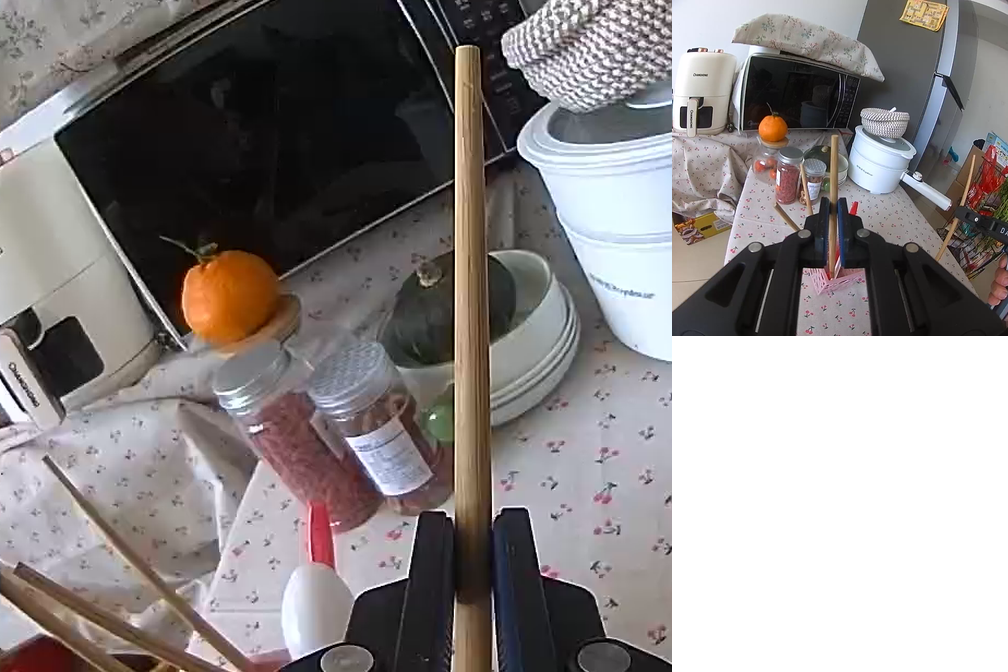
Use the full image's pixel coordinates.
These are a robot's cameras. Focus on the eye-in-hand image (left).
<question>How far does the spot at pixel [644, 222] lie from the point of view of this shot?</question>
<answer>0.367 metres.</answer>
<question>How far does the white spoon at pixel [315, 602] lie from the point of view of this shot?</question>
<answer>0.257 metres.</answer>
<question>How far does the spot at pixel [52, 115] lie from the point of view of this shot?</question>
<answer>0.568 metres.</answer>
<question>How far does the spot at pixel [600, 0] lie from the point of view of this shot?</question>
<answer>0.342 metres.</answer>
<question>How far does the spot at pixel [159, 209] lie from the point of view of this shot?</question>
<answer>0.607 metres.</answer>
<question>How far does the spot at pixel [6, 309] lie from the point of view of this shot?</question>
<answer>0.674 metres.</answer>
